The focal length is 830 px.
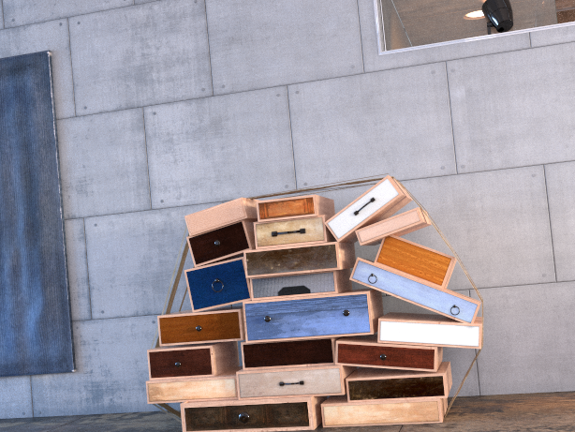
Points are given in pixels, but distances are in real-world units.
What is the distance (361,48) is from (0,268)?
9.48 feet

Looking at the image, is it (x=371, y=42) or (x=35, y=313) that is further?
(x=35, y=313)

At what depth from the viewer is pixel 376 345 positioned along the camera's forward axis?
4.37 m

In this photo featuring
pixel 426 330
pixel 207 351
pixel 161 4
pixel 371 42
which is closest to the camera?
pixel 426 330

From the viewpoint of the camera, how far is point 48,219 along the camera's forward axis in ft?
18.6

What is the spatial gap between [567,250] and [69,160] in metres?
3.29

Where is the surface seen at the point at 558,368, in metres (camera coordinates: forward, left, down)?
(4.85, -1.58, 0.89)

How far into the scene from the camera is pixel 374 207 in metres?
4.36

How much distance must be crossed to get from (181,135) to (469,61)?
1.90 m

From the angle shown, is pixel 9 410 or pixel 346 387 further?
pixel 9 410

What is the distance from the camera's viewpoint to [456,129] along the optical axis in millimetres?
5043

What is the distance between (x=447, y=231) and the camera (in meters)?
5.04

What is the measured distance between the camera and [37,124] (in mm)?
5708

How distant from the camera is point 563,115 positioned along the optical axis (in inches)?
193

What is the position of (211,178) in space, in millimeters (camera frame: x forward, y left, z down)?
(5424, 500, -245)

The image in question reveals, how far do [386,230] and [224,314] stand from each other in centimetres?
104

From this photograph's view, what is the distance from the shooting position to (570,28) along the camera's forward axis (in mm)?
4904

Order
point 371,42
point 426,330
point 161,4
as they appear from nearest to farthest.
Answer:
point 426,330, point 371,42, point 161,4

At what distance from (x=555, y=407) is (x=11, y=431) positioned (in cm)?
326

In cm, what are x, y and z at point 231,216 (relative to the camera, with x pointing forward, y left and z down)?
(463, 31, 1)

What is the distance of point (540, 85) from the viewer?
493 cm

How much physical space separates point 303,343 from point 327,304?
0.87 feet

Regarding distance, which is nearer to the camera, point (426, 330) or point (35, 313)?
point (426, 330)
